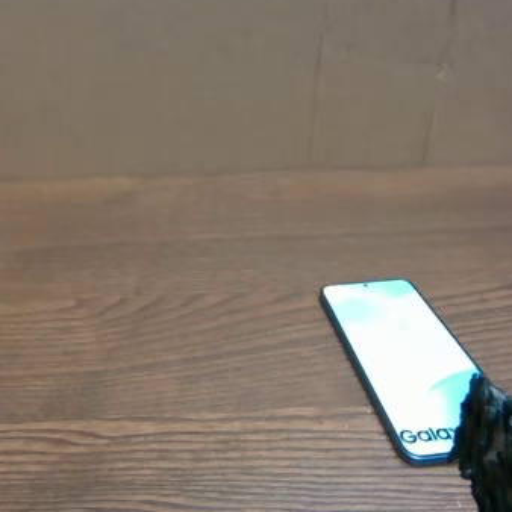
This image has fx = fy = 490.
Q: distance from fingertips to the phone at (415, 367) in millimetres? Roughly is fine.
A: 265
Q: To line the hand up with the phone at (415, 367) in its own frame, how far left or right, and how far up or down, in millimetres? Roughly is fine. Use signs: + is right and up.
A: (142, -139)
